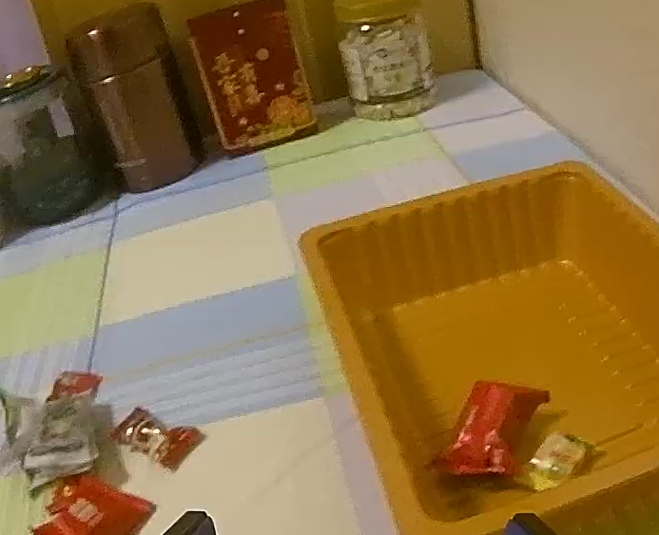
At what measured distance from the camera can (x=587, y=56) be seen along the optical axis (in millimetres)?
587

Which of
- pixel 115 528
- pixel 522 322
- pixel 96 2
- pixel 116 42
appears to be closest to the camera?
pixel 115 528

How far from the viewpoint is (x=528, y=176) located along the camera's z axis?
1.605 ft

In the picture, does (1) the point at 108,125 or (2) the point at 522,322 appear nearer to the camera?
(2) the point at 522,322

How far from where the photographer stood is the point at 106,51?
695mm

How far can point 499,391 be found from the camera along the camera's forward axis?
0.363m

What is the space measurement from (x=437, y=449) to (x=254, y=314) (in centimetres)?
20.4

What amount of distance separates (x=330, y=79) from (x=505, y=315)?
48.1cm

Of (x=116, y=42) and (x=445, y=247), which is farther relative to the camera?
(x=116, y=42)

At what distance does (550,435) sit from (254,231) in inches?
14.16

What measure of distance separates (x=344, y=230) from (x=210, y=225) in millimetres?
228

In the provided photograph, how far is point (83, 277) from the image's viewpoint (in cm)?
64.3

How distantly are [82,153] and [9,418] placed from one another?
1.264ft

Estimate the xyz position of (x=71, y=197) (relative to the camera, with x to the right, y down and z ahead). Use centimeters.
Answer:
(-28.3, -8.2, 74.9)

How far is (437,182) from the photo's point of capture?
0.645 metres

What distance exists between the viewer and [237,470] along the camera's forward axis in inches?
15.77

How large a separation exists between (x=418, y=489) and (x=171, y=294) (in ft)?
1.126

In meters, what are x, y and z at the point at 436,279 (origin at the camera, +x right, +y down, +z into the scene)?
(0.074, 0.008, 0.494)

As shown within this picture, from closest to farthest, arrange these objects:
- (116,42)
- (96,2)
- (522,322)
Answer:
(522,322), (116,42), (96,2)

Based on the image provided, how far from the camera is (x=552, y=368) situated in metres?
0.415

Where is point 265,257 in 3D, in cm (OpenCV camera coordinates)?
(-5.3, -0.9, 59.7)

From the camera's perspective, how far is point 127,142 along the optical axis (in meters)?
0.744

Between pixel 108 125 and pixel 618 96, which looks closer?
pixel 618 96
